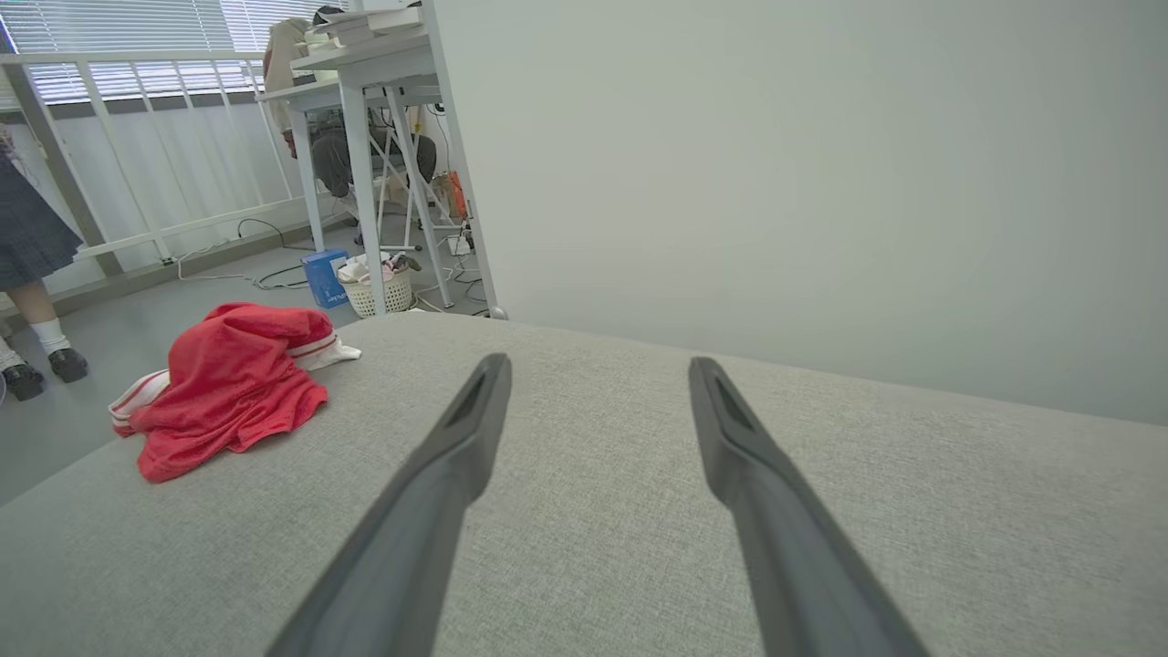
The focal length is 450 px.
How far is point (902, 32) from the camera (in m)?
0.41
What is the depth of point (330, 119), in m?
2.34
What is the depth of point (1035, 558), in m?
0.21
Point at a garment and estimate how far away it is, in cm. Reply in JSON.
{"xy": [229, 388], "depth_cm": 36.5}
